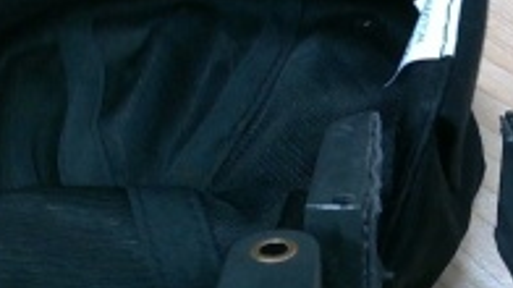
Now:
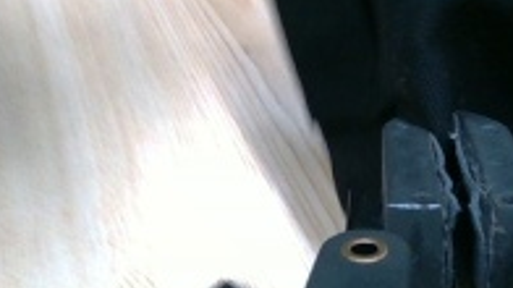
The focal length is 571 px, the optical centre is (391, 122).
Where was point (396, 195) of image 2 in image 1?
on the gripper
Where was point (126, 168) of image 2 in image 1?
out of view
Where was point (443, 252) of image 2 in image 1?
on the gripper
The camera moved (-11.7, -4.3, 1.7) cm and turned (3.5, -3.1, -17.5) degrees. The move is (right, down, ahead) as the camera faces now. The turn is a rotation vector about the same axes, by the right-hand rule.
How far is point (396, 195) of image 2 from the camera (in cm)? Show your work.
Match in image 1: it moves with the camera, so can't triangulate
Depth by eye ≈ 8.1 cm
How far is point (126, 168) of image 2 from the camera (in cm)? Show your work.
Match in image 1: out of view, so can't triangulate
Depth by eye ≈ 18.2 cm
